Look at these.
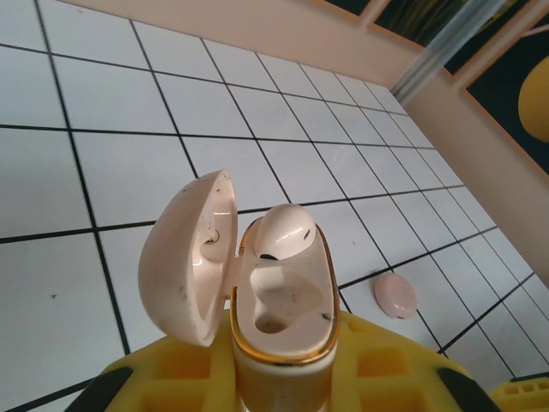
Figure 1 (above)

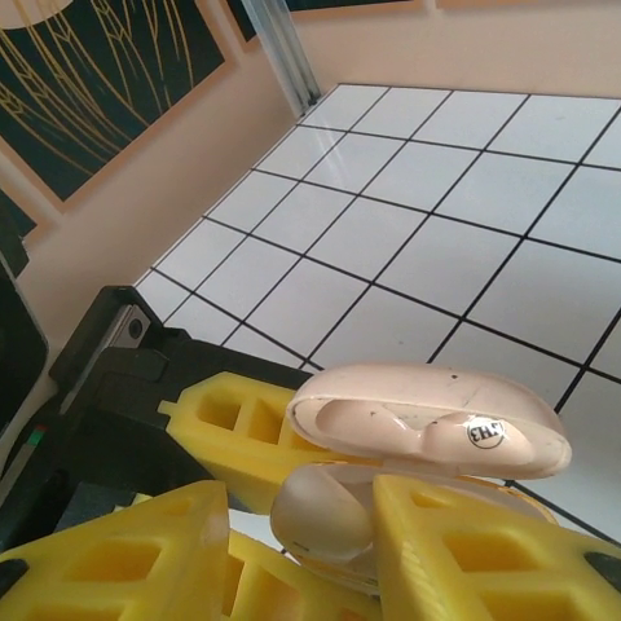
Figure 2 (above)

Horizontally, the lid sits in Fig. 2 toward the right.
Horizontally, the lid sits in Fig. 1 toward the left.
